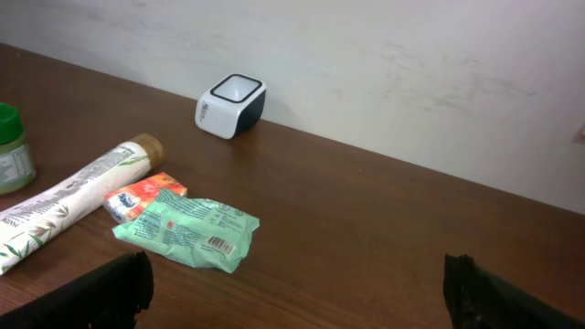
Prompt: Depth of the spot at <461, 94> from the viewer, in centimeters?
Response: 51.7

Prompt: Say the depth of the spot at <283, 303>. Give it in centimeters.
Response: 27.3

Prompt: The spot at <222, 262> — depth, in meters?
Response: 0.271

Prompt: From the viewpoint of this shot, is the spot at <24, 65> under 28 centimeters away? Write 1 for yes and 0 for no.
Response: 0

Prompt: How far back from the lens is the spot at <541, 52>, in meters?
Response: 0.458

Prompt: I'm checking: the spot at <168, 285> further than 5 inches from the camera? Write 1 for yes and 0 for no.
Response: 1

